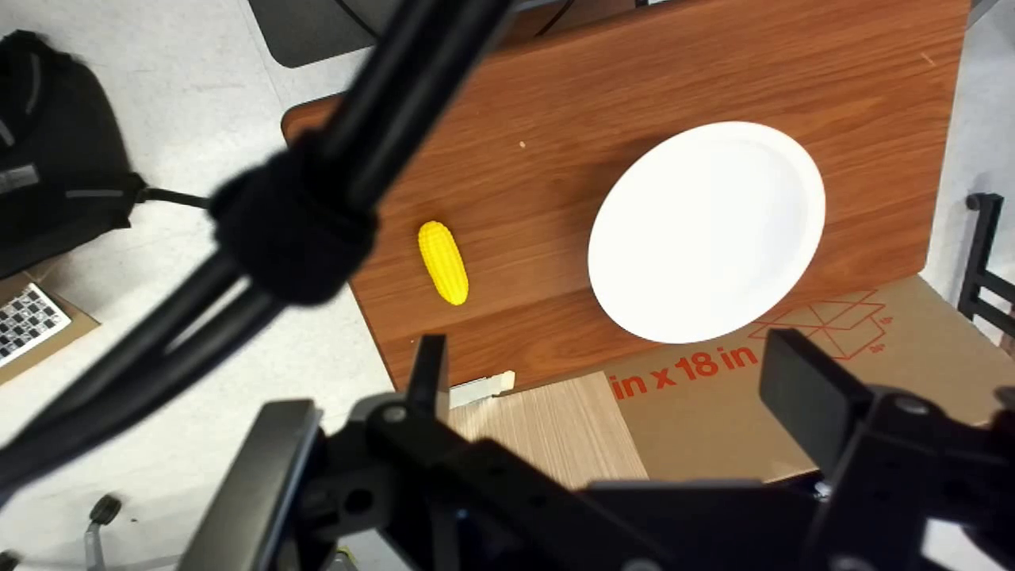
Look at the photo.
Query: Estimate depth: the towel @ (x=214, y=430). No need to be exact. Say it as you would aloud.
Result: Not visible
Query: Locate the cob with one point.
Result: (x=445, y=262)
